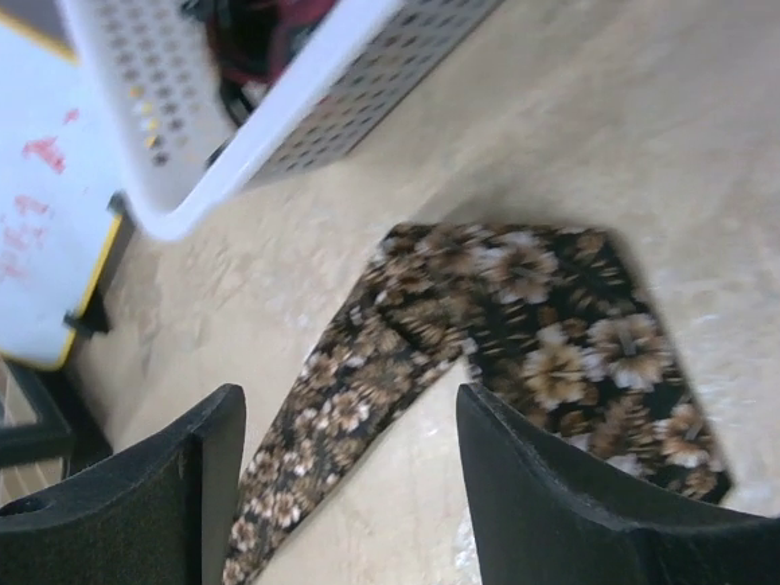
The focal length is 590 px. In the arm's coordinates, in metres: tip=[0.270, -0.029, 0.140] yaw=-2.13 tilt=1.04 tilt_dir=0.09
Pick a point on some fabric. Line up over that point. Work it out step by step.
Fabric: pixel (518, 299)
Spot straight below the gripper: (536, 349)
Offset right in the picture: about -0.010 m
Offset up in the picture: about 0.017 m
Picture right, in the arm's axes = (cos(yaw), sin(yaw)) = (cos(-2.13), sin(-2.13)) = (-0.531, -0.848)
Picture up, in the arm's axes = (-sin(yaw), cos(yaw)) = (0.848, -0.531)
Move = offset right * picture right + offset up * picture up = -0.010 * (-0.531, -0.848) + 0.017 * (0.848, -0.531) = (0.020, -0.001) m
Goal = tip + move = (0.270, -0.029) + (0.020, -0.001) = (0.290, -0.030) m
Distance to move = sqrt(0.020^2 + (-0.001)^2) = 0.02002 m
Lined up to begin with (within 0.02 m)? 0.02002 >= 0.02, so no
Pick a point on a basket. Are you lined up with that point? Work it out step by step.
Basket: pixel (141, 67)
Spot straight below the gripper: (536, 349)
Offset right in the picture: about -0.187 m
Offset up in the picture: about 0.127 m
Picture right, in the arm's axes = (cos(yaw), sin(yaw)) = (cos(-2.13), sin(-2.13)) = (-0.531, -0.848)
Picture up, in the arm's axes = (-sin(yaw), cos(yaw)) = (0.848, -0.531)
Move = offset right * picture right + offset up * picture up = -0.187 * (-0.531, -0.848) + 0.127 * (0.848, -0.531) = (0.207, 0.091) m
Goal = tip + move = (0.270, -0.029) + (0.207, 0.091) = (0.477, 0.062) m
Distance to move = sqrt(0.207^2 + 0.091^2) = 0.226 m
Lined up (within 0.02 m)? 0.226 >= 0.02, so no
